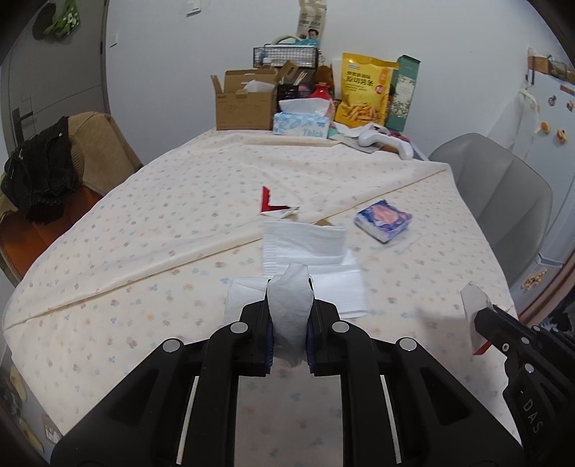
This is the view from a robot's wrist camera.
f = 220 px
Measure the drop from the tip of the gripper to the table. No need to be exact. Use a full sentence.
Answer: The fingertips are 6 centimeters off the table.
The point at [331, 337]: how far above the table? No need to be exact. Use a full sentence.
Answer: Relative to the table, the height of the point at [331, 337] is 10 centimeters.
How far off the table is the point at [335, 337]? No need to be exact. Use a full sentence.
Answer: Relative to the table, the height of the point at [335, 337] is 10 centimeters.
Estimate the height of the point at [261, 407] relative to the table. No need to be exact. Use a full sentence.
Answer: Measured up from the table, the point at [261, 407] is at 0 centimeters.
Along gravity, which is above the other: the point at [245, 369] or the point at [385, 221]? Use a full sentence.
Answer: Of the point at [245, 369] and the point at [385, 221], the point at [245, 369] is higher.
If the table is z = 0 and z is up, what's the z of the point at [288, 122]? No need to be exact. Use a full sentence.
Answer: Relative to the table, the height of the point at [288, 122] is 4 centimeters.
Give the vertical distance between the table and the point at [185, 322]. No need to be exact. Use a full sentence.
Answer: Measured up from the table, the point at [185, 322] is at 0 centimeters.
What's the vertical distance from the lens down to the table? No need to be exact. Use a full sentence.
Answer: The camera is 17 centimeters above the table.
